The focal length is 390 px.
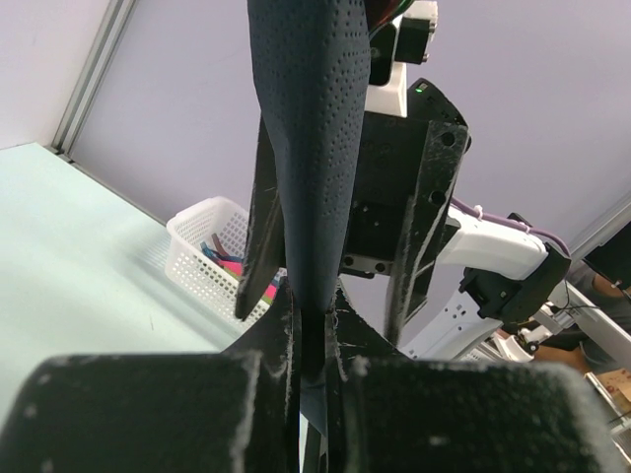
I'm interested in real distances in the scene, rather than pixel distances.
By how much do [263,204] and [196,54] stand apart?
0.721 m

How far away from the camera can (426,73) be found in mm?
767

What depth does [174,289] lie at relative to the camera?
70.5 centimetres

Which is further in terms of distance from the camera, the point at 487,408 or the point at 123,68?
the point at 123,68

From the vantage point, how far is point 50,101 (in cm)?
75.9

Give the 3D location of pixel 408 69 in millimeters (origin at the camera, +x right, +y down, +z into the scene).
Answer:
(180, -341, 767)

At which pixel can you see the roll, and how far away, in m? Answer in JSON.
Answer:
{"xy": [311, 148], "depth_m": 0.084}

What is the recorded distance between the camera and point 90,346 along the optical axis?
51.7 cm

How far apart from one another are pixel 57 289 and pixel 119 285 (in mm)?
93

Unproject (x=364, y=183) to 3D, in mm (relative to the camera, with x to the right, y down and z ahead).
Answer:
(27, -33, 226)

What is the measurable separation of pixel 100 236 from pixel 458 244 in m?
0.620

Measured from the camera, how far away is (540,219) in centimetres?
87.2

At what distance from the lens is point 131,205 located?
82.5 centimetres

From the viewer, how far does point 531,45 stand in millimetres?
739

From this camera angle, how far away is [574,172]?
82.8 cm

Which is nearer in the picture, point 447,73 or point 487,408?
point 487,408

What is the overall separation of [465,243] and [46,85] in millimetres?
797

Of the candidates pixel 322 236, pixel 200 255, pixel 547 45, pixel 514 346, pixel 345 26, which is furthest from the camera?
pixel 514 346
